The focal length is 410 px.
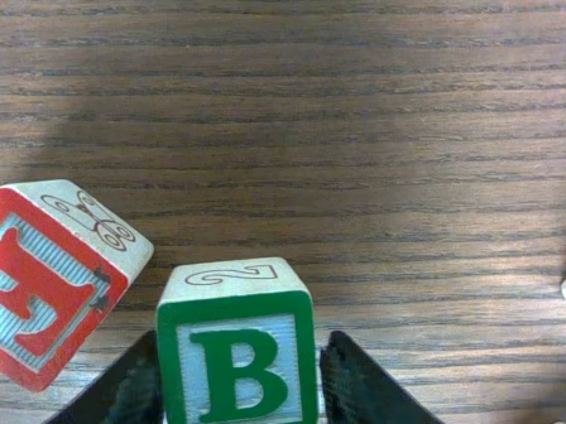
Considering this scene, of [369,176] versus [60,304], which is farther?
[369,176]

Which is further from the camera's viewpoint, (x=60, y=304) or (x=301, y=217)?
(x=301, y=217)

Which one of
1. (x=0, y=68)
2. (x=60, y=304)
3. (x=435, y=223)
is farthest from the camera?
(x=435, y=223)

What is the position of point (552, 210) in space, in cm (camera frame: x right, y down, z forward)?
(7.2, -0.1, 11.8)

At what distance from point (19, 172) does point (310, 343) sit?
0.261 feet

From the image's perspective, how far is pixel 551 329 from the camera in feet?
0.401

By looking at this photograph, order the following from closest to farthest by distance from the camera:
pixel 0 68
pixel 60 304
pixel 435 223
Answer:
pixel 60 304 < pixel 0 68 < pixel 435 223

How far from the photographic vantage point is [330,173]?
0.107m

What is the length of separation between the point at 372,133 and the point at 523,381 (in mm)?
83

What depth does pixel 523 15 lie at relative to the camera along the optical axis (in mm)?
111

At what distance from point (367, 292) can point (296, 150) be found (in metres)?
0.042

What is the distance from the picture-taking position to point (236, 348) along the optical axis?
0.250ft

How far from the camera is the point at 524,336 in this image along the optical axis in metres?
0.121

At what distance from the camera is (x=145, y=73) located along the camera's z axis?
0.097m

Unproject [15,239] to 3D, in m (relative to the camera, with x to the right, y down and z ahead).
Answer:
(-0.048, 0.005, 0.069)

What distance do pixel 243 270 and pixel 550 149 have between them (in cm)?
8.8

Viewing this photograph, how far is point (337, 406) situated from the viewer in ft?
0.248

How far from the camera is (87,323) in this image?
72 mm

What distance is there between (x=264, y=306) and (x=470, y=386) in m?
0.077

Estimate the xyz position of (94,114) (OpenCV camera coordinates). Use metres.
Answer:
(-0.046, -0.024, 0.096)

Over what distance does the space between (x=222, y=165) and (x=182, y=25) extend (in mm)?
35

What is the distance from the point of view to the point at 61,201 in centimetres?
8.0
